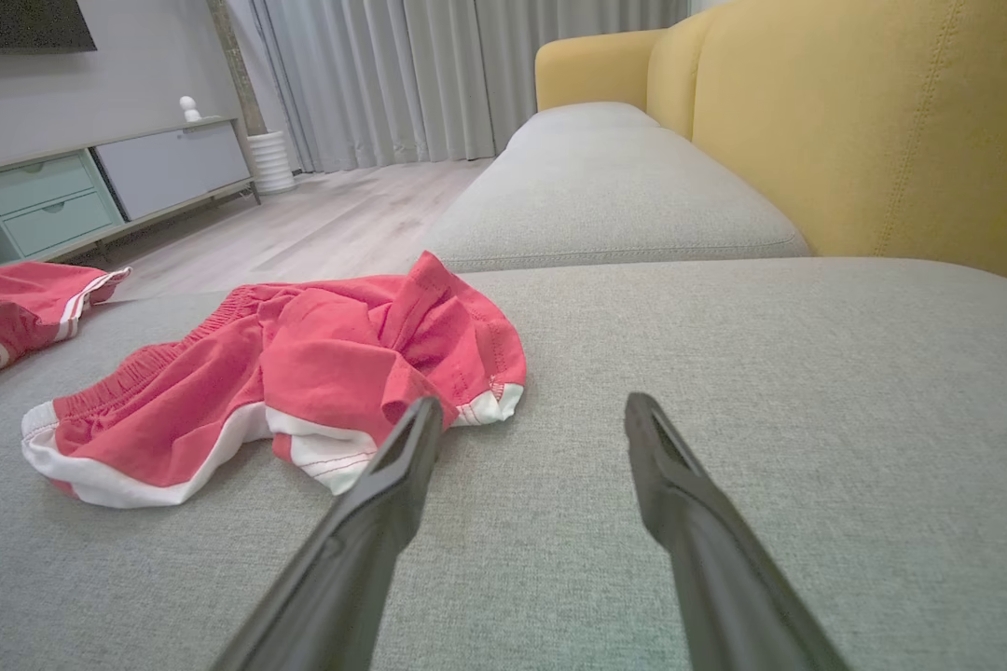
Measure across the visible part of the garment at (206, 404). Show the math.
Physical size ≈ 26.1 cm
Edges: (23, 438), (520, 348)
Apparent size = √((520 − 23)² + (438 − 348)²) = 505 px
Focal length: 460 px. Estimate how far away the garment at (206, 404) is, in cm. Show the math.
Depth = focal length × physical size / apparent size = 460 × 26.1 / 505 = 23.8 cm
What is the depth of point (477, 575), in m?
0.176
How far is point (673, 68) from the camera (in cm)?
168.2
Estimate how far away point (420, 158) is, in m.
3.706
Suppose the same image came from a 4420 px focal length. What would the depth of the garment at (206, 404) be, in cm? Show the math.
Depth = focal length × physical size / apparent size = 4420 × 26.1 / 505 = 228.4 cm
